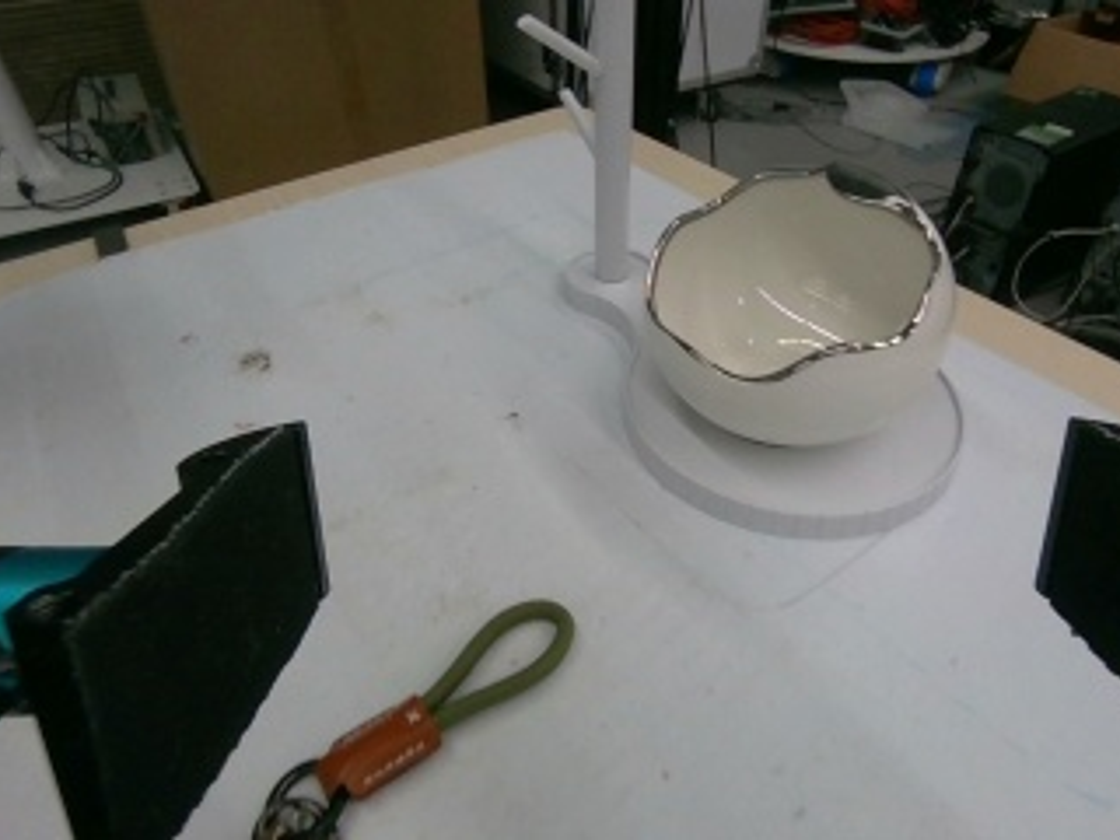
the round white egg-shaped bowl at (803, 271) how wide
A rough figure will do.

roughly 13 centimetres

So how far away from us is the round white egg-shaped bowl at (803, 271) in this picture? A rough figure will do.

That's 37 centimetres.

